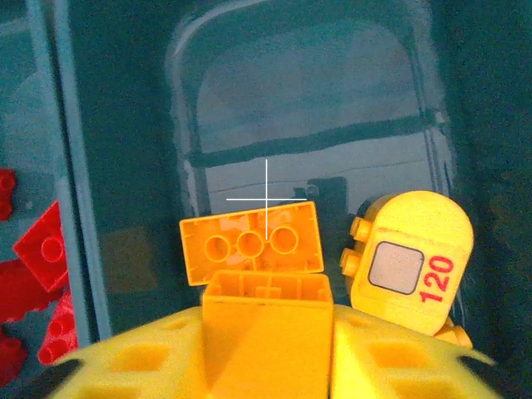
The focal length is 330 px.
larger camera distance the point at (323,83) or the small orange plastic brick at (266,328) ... point at (323,83)
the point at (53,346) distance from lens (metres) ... 0.172
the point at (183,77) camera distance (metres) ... 0.177
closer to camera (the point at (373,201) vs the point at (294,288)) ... point at (294,288)
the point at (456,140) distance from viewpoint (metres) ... 0.150
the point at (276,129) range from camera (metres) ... 0.170
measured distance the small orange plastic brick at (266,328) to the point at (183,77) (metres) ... 0.146
